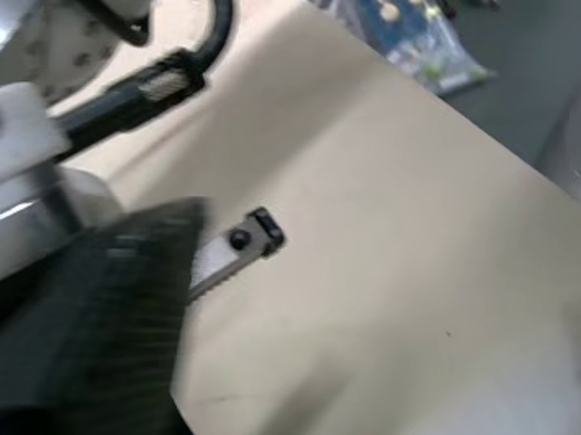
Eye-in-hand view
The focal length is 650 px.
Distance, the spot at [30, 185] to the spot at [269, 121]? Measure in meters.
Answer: 0.156 m
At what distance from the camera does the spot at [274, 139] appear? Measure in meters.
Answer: 0.263 m
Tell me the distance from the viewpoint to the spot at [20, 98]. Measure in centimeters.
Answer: 13.2 cm
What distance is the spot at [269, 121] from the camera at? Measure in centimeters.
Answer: 27.0 cm
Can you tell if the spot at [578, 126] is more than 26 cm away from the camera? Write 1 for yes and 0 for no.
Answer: 1
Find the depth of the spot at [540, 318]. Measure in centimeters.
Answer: 17.4 cm
